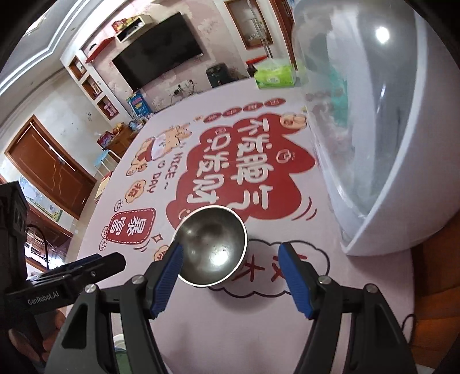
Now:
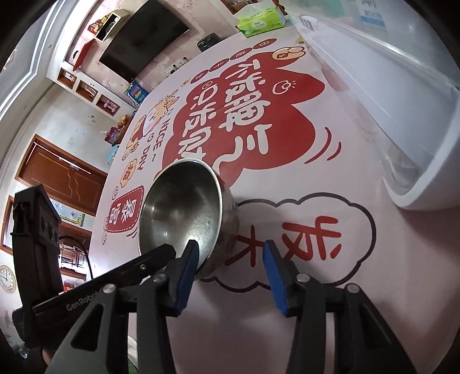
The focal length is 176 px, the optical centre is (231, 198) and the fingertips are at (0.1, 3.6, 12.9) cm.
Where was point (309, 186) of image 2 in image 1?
[292, 235]
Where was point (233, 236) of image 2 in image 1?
[245, 261]
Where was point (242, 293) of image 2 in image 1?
[243, 298]
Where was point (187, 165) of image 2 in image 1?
[217, 211]
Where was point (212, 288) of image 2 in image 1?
[221, 295]
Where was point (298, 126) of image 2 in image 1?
[291, 192]
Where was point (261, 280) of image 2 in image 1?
[257, 290]
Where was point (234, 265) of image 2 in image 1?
[238, 280]
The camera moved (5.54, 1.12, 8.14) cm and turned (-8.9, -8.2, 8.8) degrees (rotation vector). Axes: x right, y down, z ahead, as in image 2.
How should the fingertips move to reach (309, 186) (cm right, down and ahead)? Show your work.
Same point in image 1: (292, 235)
Lens distortion: small
Corrected for the turn = (292, 235) rotated by (8.9, 8.2, -8.8) degrees = (324, 197)
Disparity in x = 324 - 309 = 15 px
Pixels from centre = 324 - 231 = 93 px
Depth = (focal length * move right - pixels from centre * move ahead) / disparity = (176 * 5.54 - 93 * 8.14) / 15 = (975.04 - 757.02) / 15 = 218.02 / 15 = 14.5 cm
Right of the camera: about 6.9 cm
Down from the camera: about -1.0 cm
From the fingertips = (right, down, depth) - fingertips = (6.9, -1.0, 14.5) - (0.1, 3.6, 12.9) = (6.8, -4.6, 1.6) cm
Would the fingertips close on that exact spot? no
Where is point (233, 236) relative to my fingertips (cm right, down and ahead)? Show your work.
Same point in image 1: (245, 261)
Lens distortion: small
Corrected for the turn = (245, 261) rotated by (8.9, 8.2, -8.8) degrees = (277, 228)
Disparity in x = 277 - 233 = 44 px
Pixels from centre = 277 - 231 = 46 px
Depth = (focal length * move right - pixels from centre * move ahead) / disparity = (176 * 5.54 - 46 * 8.14) / 44 = (975.04 - 374.44) / 44 = 600.6 / 44 = 13.7 cm
Right of the camera = (x - centre x) * depth / focal length = (233 - 231) * 13.7 / 176 = 0.2 cm
Down from the camera = (y - centre y) * depth / focal length = (236 - 198) * 13.7 / 176 = 3.0 cm
From the fingertips = (right, down, depth) - fingertips = (0.2, 3.0, 13.7) - (0.1, 3.6, 12.9) = (0.1, -0.6, 0.8) cm
Would the fingertips close on that exact spot? maybe
